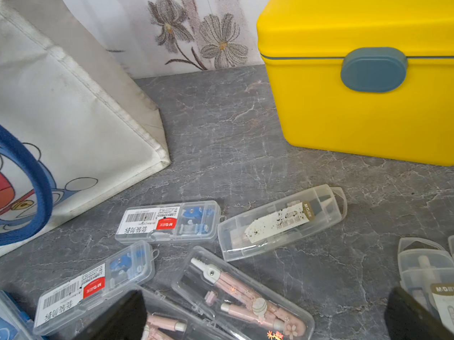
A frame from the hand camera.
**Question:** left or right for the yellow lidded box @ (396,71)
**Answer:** Easy: right.

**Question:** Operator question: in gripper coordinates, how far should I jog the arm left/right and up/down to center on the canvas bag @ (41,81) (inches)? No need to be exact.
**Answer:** Go 8 in to the left and 2 in up.

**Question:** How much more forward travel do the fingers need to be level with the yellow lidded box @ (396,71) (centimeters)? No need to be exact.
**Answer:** Something like 13 cm.

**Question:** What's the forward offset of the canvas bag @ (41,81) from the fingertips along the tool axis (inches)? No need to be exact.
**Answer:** About 7 in along the axis.

